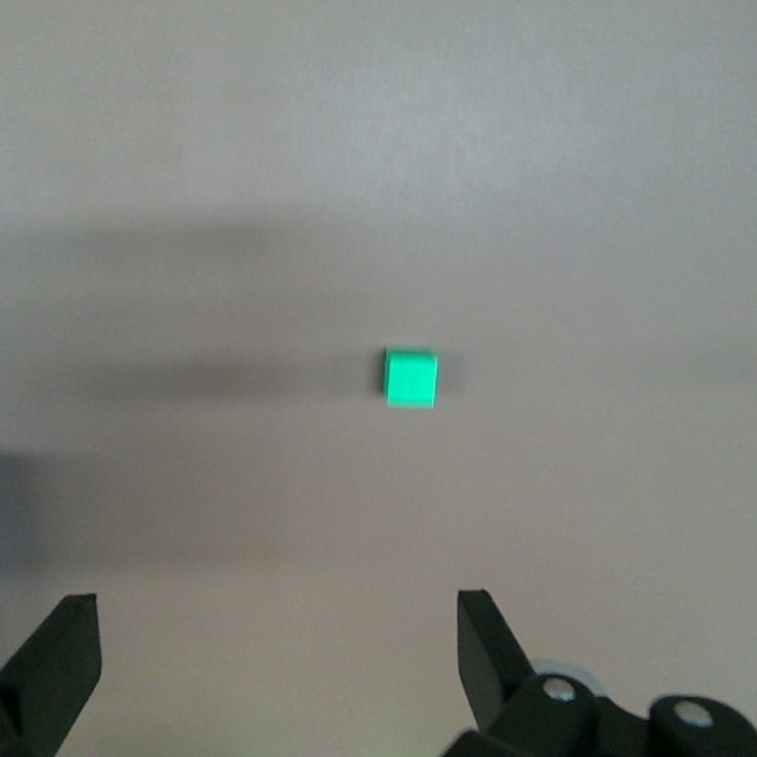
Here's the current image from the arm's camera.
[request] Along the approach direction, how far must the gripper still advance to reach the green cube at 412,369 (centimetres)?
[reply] 29.6 cm
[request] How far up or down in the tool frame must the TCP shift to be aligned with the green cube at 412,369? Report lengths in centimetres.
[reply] 3.4 cm up
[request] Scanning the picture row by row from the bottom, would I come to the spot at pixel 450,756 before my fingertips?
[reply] yes
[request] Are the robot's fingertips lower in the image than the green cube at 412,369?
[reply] yes
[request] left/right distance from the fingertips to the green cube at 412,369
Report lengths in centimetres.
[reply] 8.3 cm right
